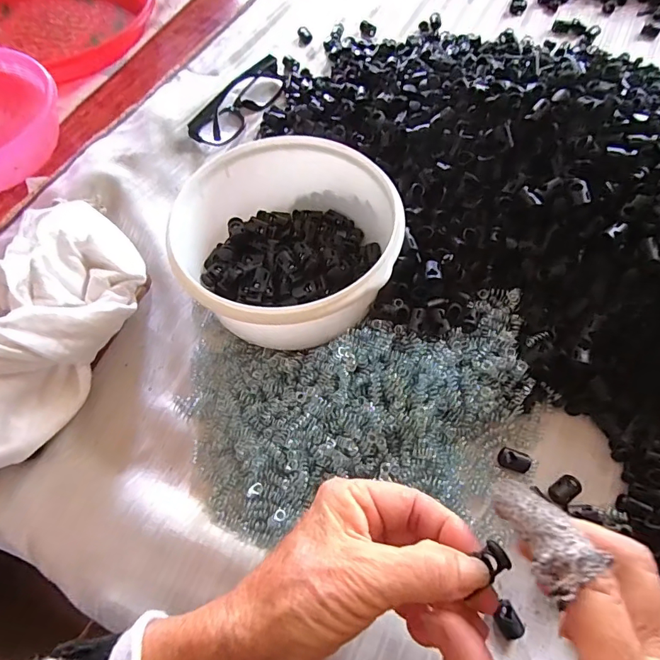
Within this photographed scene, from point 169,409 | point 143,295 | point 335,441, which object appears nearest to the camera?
point 335,441

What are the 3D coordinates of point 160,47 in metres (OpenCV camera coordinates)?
(-0.206, -0.344, 0.534)

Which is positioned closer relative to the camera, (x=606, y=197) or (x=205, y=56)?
(x=606, y=197)

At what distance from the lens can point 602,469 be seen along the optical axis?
31.2 cm

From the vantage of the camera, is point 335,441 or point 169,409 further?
point 169,409

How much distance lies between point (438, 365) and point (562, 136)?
195mm

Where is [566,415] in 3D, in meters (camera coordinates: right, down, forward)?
(0.176, 0.063, 0.326)

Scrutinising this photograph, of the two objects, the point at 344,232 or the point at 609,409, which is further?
the point at 344,232

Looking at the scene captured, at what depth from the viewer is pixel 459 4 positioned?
0.567 m

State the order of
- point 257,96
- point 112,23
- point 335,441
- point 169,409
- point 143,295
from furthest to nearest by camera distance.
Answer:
point 112,23 > point 257,96 > point 143,295 > point 169,409 > point 335,441

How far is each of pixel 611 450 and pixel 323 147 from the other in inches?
12.14

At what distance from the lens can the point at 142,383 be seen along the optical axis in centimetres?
33.5

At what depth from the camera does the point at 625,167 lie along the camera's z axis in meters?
0.314

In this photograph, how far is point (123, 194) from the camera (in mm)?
402

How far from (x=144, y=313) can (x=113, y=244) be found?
0.059 metres

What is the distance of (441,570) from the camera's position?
177mm

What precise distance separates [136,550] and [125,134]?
384 mm

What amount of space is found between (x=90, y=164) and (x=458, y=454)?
42.4 centimetres

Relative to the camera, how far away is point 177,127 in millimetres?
437

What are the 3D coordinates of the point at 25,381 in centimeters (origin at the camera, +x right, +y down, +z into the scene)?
(-20.5, 3.5, 29.5)

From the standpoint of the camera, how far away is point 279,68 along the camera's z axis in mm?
497

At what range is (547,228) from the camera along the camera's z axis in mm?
322

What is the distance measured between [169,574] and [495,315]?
0.283 metres
